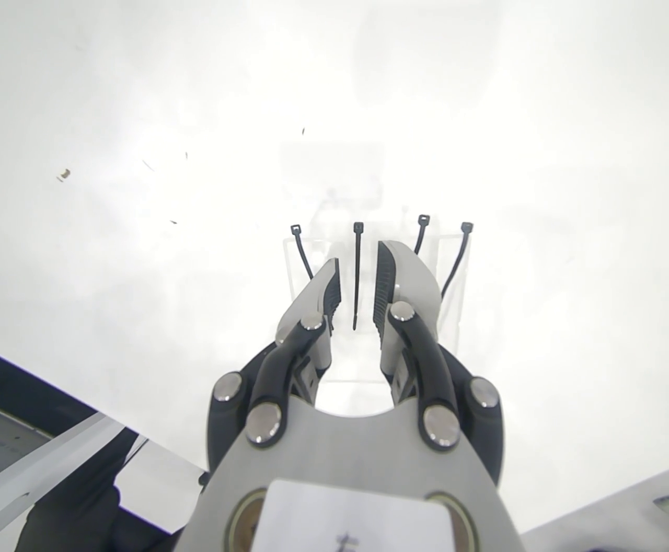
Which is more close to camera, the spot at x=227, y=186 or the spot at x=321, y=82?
The spot at x=321, y=82.

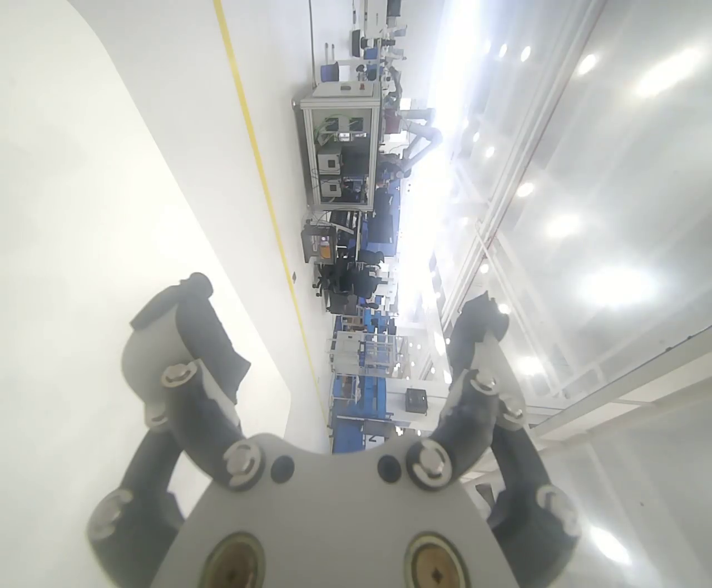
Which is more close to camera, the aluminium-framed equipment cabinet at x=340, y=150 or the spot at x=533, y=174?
The aluminium-framed equipment cabinet at x=340, y=150.

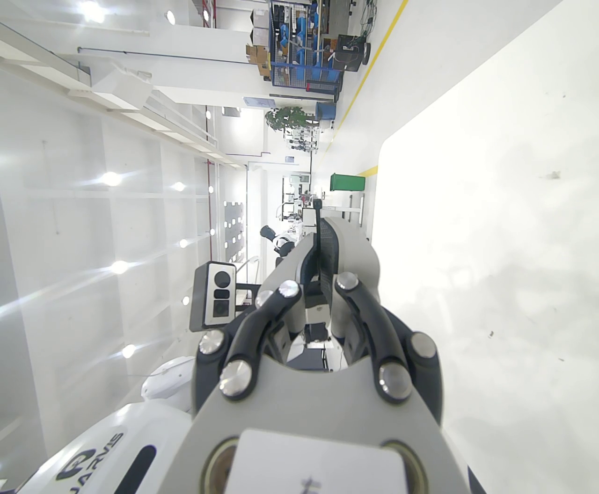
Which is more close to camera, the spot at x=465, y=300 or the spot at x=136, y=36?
The spot at x=465, y=300.

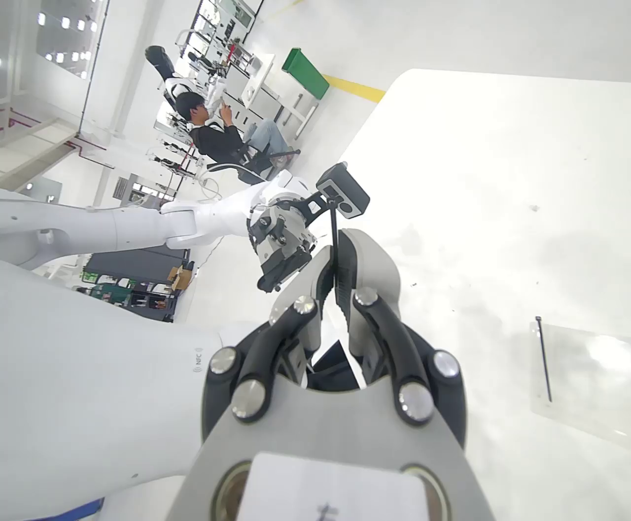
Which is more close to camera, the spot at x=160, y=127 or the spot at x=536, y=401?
The spot at x=536, y=401.

